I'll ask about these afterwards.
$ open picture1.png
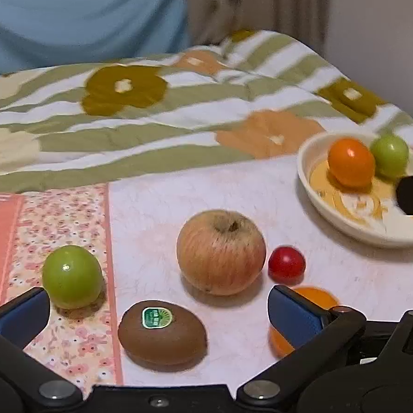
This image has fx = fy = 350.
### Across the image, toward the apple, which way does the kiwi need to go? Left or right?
left

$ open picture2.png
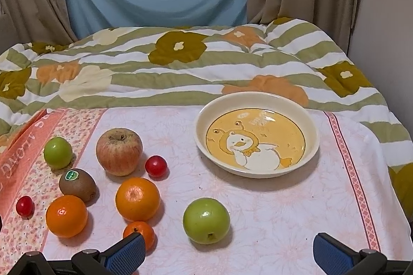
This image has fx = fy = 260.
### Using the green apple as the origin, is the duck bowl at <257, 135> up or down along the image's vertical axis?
up

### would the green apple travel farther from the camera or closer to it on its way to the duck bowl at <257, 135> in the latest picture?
farther

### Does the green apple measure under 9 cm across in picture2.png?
Yes.

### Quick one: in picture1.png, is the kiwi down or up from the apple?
down

